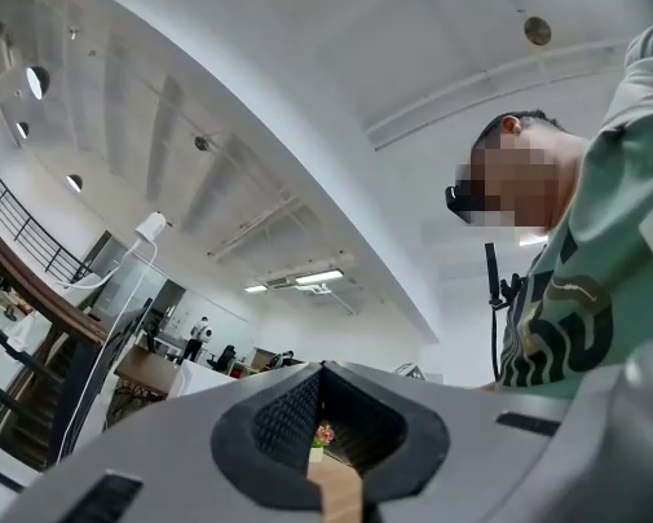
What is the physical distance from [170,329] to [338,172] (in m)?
7.10

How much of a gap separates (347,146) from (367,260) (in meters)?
1.05

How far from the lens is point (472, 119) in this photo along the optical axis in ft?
4.67

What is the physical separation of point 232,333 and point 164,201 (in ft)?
14.83

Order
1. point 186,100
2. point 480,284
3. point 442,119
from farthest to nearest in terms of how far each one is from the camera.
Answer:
point 480,284, point 186,100, point 442,119

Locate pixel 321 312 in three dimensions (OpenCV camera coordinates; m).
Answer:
(-0.136, 1.400, 5.221)

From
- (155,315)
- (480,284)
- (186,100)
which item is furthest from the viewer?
(155,315)

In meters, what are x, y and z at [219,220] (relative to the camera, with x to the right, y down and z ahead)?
(-2.591, -0.998, 4.294)

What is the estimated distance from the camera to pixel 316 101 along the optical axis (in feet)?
4.68

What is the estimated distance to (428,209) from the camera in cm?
253.7

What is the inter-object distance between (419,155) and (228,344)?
266.14 inches

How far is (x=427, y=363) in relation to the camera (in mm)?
2780

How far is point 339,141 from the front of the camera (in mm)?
1545

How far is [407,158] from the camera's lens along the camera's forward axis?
2.08 meters

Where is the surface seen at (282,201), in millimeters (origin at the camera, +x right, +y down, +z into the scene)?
(-731, -1012, 3138)

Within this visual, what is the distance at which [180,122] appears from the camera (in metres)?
2.41

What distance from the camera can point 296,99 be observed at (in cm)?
123.2

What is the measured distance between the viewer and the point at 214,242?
5217 millimetres

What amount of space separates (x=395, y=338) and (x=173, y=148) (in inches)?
226.05

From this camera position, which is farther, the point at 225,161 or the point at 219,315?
the point at 219,315

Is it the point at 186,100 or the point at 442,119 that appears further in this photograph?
the point at 186,100

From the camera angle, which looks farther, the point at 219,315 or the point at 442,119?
the point at 219,315

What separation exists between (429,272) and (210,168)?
417.1 cm
